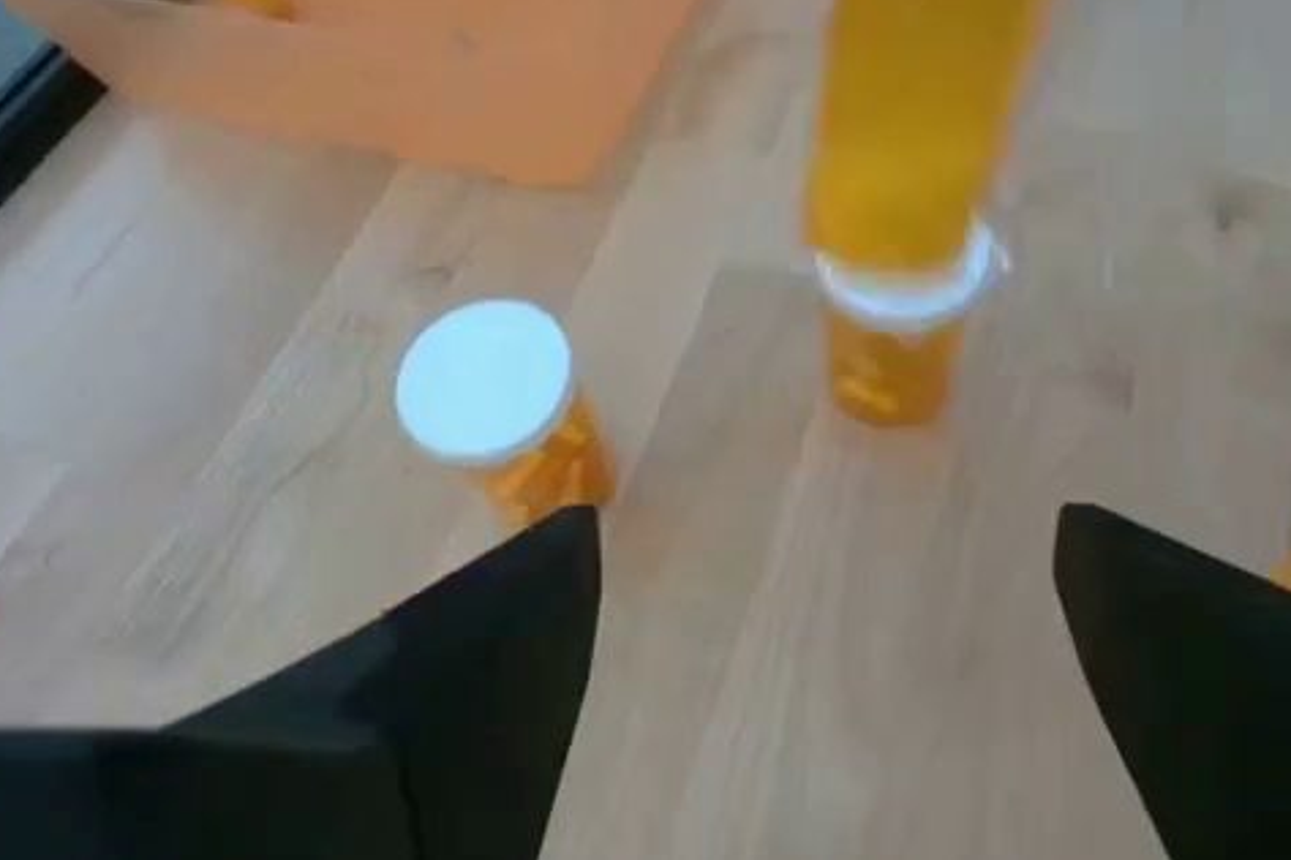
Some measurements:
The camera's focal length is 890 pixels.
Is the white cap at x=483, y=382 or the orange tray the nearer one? The white cap
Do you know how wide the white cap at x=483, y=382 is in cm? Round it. 4 cm
